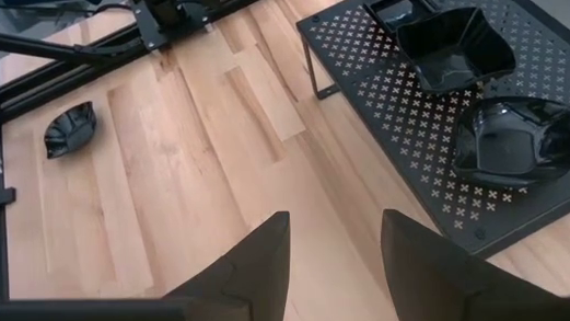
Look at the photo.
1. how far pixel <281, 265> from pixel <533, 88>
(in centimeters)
Estimated: 35.5 centimeters.
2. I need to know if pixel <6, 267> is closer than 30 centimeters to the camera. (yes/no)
No.
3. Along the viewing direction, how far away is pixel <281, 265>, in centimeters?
Looks like 8.1 centimeters.
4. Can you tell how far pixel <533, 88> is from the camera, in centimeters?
32.7 centimeters from the camera.
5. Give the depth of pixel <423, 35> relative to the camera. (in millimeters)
The camera is 354 millimeters from pixel <423, 35>.
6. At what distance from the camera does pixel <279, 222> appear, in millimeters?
Maybe 93 millimeters.
